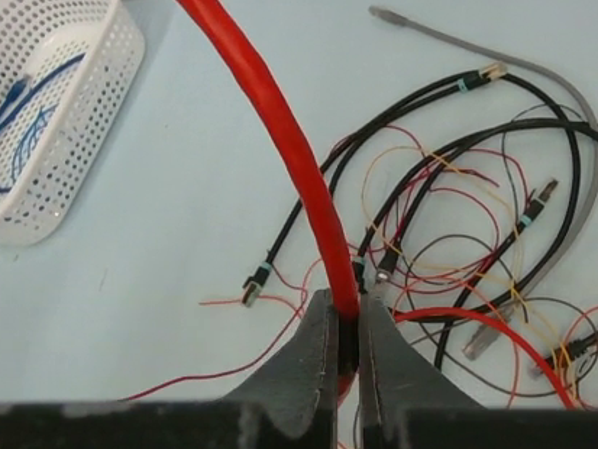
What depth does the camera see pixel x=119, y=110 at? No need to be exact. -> 70 cm
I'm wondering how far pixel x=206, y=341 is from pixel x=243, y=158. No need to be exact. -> 19 cm
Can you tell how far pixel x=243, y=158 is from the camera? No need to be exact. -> 59 cm
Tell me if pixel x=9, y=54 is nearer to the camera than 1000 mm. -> yes
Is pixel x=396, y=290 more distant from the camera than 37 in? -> no
